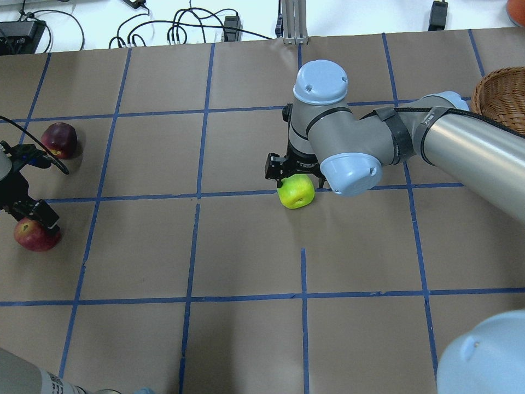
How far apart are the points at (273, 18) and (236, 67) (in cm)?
29.6
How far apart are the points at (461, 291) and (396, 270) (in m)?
0.13
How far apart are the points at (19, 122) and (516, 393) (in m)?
1.21
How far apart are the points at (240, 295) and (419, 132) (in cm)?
49.3
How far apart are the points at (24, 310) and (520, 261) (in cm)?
104.5
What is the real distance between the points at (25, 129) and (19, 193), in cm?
34.7
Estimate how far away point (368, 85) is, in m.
1.00
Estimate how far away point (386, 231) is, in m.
0.83
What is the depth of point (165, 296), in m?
0.80
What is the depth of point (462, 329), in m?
0.74
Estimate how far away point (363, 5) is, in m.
1.23
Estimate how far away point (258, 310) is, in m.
0.78
